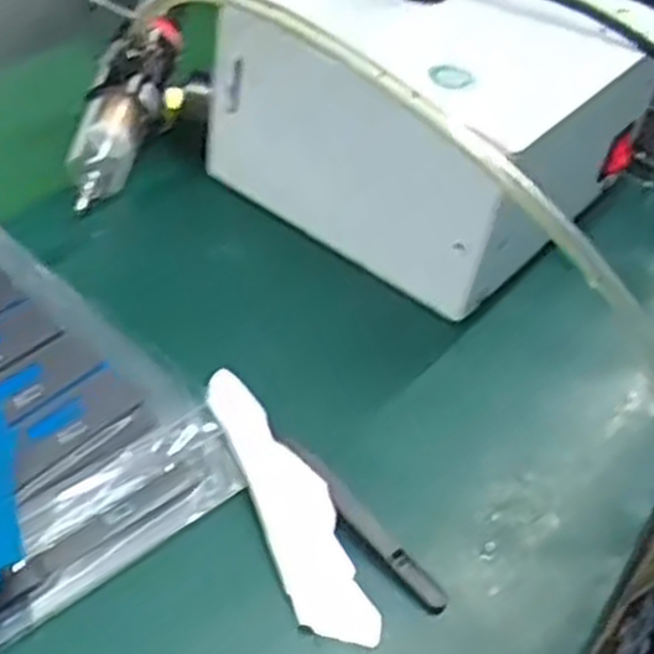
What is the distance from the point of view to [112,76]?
0.517 metres

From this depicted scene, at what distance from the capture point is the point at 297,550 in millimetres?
359

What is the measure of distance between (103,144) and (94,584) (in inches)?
10.06

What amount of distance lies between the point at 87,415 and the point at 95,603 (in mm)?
78

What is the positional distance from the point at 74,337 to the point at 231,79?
172mm

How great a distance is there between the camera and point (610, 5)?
1.767ft

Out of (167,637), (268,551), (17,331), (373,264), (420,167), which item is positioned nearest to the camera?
(167,637)

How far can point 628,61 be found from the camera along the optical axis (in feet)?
1.600

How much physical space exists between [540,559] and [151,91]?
0.317 metres

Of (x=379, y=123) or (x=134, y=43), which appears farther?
(x=134, y=43)

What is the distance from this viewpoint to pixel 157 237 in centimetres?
52.7

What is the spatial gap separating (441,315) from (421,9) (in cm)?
15.9

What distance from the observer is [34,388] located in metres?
0.375

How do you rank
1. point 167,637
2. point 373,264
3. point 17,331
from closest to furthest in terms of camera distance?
point 167,637 < point 17,331 < point 373,264

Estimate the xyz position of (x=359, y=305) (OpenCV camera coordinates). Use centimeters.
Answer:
(1.7, -1.1, 49.1)

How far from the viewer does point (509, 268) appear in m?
0.471

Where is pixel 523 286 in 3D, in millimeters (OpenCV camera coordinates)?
(97, -20, 474)

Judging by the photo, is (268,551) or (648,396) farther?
(648,396)

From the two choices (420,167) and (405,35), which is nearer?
(420,167)

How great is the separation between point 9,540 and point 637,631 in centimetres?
58.5

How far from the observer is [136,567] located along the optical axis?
35.0 cm

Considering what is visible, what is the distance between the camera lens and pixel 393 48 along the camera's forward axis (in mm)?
520

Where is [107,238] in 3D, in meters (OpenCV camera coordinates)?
(-0.124, -0.050, 0.534)
